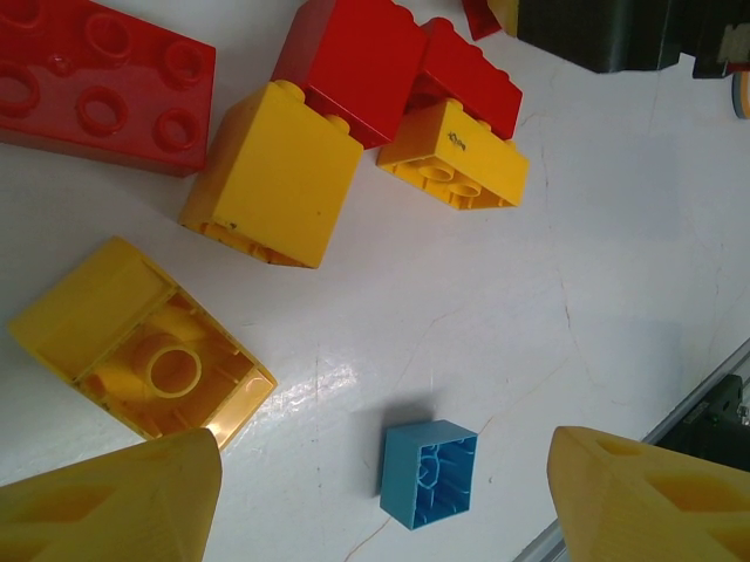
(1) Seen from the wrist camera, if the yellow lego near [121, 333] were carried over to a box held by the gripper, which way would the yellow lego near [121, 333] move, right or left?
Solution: Right.
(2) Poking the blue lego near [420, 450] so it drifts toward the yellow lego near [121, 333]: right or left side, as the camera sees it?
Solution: Right.
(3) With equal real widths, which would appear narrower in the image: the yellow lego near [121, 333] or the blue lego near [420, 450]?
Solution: The blue lego.
